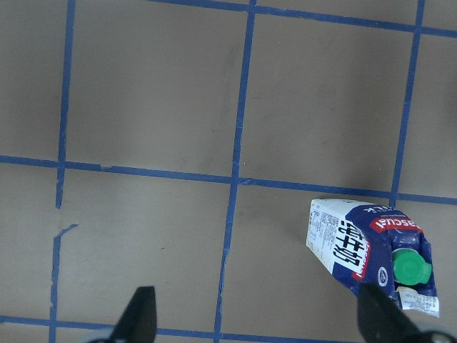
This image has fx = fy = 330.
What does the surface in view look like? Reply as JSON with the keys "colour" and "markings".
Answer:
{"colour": "greyish brown", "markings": "grid of blue lines"}
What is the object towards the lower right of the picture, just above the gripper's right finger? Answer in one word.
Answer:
Carton
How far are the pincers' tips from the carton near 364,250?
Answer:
Around 23 cm, I'd say.
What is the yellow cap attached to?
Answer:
The cap is green; it's on a carton.
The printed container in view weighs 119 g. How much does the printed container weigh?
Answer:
119 g
